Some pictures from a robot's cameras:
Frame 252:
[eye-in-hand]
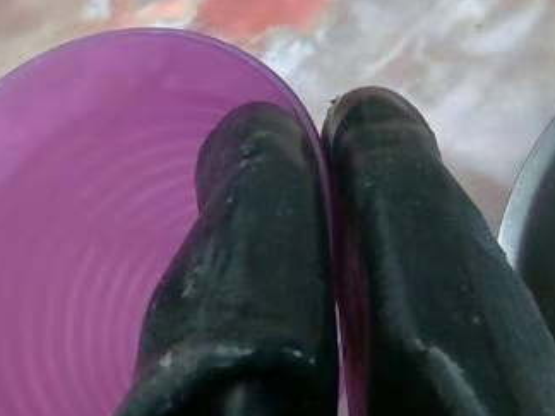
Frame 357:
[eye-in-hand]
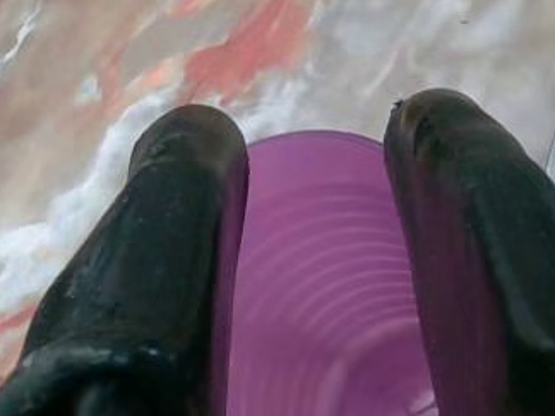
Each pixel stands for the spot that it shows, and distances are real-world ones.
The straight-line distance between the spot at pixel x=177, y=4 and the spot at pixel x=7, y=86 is 117 millimetres.
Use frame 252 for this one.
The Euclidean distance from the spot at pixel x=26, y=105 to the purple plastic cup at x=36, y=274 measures 33 millimetres.
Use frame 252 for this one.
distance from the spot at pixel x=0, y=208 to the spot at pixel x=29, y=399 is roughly 36 millimetres
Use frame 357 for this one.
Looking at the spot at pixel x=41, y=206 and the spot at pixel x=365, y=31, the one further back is the spot at pixel x=41, y=206.
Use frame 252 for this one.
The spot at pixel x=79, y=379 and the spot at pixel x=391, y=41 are 173 millimetres apart.
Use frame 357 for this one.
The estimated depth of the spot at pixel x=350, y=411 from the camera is 188 millimetres.
